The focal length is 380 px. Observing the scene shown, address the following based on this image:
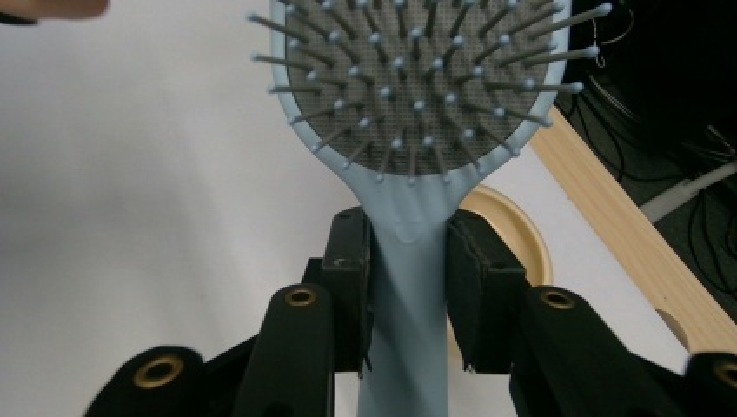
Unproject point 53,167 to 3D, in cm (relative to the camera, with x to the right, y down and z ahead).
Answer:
(-22.9, -2.9, 27.2)

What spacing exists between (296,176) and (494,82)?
0.790ft

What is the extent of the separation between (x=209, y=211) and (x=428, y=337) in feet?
0.767

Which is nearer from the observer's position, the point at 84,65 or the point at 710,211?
the point at 84,65

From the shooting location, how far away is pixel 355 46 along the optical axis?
0.288ft

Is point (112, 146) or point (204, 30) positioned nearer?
point (112, 146)

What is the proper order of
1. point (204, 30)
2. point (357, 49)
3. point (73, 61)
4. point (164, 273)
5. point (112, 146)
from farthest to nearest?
point (204, 30), point (73, 61), point (112, 146), point (164, 273), point (357, 49)

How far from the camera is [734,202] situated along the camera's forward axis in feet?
4.619

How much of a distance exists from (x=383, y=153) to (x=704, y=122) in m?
1.438

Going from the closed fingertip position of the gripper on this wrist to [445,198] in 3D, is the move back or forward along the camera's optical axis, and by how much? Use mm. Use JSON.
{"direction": "back", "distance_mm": 17}

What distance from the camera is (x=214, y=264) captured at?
0.266 metres

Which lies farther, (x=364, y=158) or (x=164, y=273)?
(x=164, y=273)

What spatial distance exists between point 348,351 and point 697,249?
1.654m

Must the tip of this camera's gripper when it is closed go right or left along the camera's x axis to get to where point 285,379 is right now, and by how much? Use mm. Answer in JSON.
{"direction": "left", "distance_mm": 20}

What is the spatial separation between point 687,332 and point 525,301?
15.80 inches

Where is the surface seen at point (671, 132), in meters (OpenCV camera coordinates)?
(0.998, -0.248, 1.232)

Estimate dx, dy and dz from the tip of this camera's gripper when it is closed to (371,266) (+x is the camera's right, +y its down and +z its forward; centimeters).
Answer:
(-0.8, 0.8, -1.7)

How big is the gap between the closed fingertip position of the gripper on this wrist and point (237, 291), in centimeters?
18.7

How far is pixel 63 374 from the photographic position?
0.221 m

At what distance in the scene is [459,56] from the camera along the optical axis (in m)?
0.087

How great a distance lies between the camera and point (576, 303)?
66 millimetres

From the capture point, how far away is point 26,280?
23.8 cm

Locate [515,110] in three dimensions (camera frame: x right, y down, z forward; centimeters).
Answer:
(3.5, -2.3, 9.0)

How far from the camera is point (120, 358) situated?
0.230 m

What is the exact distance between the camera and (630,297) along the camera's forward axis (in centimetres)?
32.7

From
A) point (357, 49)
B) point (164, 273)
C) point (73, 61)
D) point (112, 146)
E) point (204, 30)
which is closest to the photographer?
point (357, 49)

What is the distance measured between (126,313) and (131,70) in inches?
8.22
